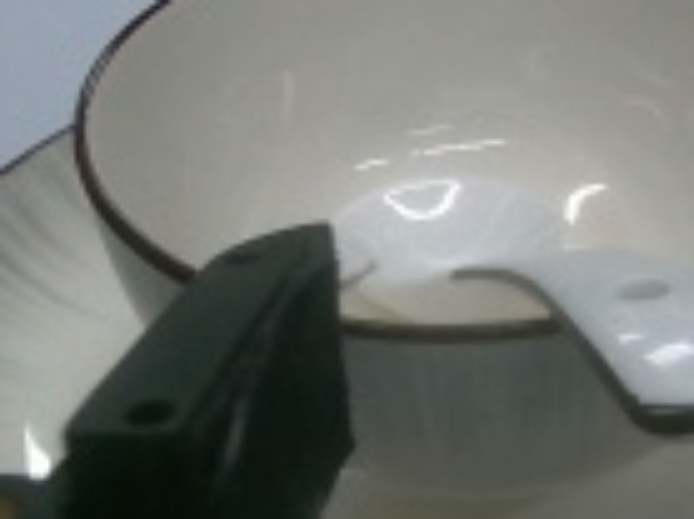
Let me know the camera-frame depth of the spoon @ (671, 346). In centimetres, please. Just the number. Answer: 8.9
